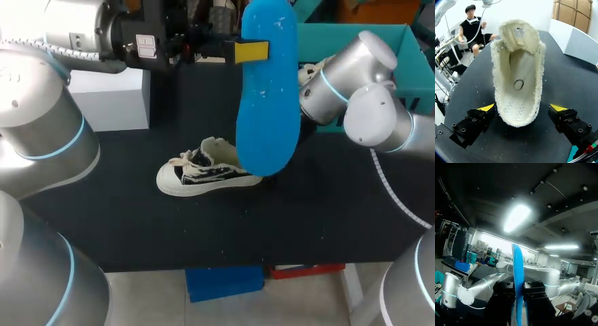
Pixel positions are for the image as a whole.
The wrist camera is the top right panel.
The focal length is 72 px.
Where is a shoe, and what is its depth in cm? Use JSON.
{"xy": [517, 67], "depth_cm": 19.7}
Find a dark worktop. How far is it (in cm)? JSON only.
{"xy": [573, 78], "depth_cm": 19.6}
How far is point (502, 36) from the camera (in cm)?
11.4
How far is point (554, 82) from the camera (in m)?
0.185
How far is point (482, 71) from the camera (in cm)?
19.9
